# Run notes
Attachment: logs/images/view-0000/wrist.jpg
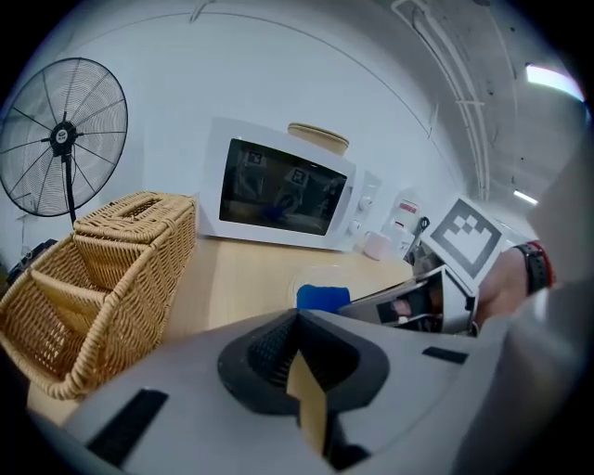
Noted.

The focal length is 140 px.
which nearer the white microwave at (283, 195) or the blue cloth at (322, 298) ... the blue cloth
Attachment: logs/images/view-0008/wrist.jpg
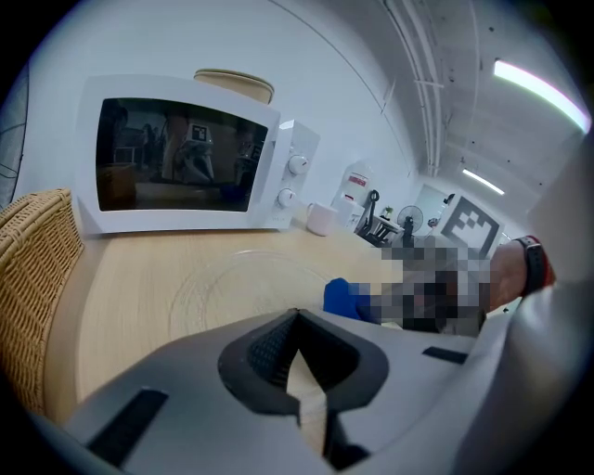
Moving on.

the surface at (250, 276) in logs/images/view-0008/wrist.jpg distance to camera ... 8.0 inches
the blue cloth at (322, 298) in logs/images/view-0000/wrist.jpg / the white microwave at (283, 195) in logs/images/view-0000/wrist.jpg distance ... 8.9 inches
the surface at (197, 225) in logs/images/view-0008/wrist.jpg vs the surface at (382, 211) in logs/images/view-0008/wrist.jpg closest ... the surface at (197, 225) in logs/images/view-0008/wrist.jpg
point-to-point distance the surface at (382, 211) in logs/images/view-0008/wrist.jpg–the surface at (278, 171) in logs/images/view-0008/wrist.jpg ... 126.5 inches
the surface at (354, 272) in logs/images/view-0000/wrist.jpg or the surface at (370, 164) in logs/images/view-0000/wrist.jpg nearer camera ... the surface at (354, 272) in logs/images/view-0000/wrist.jpg
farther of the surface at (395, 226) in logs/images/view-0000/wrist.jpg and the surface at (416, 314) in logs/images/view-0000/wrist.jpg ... the surface at (395, 226) in logs/images/view-0000/wrist.jpg
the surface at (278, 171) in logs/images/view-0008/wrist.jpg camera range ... 9.8 inches
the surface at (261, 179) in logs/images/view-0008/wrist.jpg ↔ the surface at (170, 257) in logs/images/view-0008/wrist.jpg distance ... 8.2 inches
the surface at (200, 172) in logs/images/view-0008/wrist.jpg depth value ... 7.5 inches
